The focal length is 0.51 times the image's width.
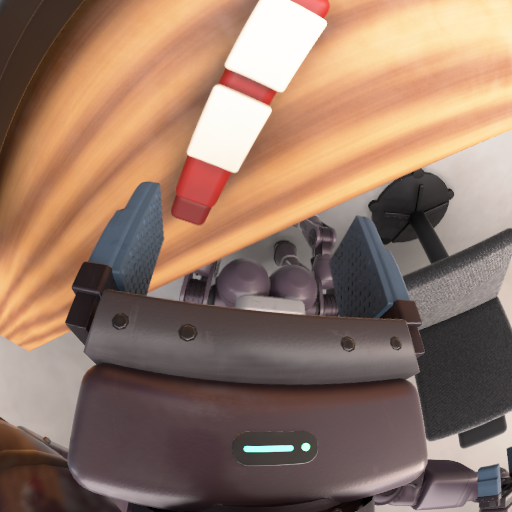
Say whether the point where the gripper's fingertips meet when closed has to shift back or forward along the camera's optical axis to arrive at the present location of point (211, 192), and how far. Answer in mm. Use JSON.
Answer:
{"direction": "forward", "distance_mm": 52}

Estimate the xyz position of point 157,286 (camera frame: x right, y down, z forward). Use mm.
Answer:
(-125, 39, 314)

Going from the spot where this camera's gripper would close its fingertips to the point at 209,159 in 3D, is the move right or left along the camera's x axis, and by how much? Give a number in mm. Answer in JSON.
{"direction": "left", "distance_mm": 29}

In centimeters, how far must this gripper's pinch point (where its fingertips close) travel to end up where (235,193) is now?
8.8

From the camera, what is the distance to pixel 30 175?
7.05 inches

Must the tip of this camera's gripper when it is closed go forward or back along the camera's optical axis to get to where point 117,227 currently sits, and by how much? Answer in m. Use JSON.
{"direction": "back", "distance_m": 0.044}

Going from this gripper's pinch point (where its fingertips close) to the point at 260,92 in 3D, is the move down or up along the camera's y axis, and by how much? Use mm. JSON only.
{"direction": "up", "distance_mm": 78}

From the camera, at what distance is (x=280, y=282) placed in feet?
2.340

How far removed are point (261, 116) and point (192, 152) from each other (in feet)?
0.157

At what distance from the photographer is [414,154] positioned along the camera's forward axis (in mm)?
173

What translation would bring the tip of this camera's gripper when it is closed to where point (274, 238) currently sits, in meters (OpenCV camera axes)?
(0.092, -0.072, 1.160)

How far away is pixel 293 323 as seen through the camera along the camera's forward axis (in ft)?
0.225

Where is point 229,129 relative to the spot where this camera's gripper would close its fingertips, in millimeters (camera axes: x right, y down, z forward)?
(-15, -58, 8)

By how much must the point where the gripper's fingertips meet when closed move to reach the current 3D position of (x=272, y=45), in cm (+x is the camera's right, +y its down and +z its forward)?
(0.8, -9.1, -2.9)

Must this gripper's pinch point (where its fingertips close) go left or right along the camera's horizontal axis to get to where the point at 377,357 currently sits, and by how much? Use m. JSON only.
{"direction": "right", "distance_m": 0.035}

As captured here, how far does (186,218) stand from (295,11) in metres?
0.163

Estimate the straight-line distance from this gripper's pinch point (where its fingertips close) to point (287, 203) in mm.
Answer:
95

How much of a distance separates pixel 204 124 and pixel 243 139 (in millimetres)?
25

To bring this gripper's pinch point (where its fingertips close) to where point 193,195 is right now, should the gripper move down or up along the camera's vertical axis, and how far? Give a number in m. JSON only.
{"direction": "up", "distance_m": 0.029}

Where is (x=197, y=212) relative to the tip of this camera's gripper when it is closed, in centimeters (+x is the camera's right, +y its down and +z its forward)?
(-4.5, -1.9, 6.5)
